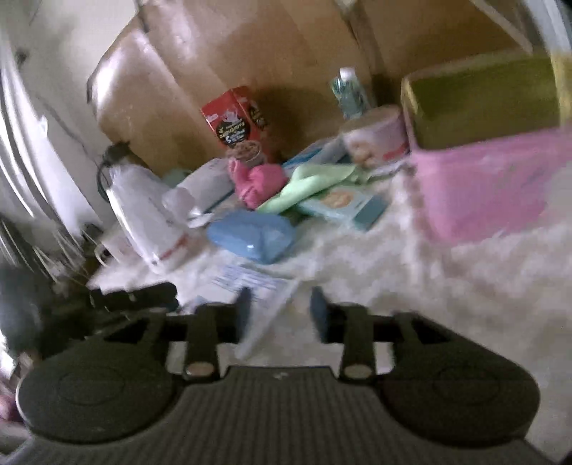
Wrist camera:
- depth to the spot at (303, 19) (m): 0.393
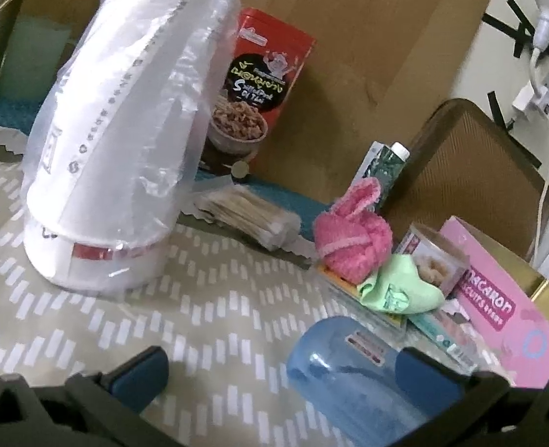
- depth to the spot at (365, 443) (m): 0.137
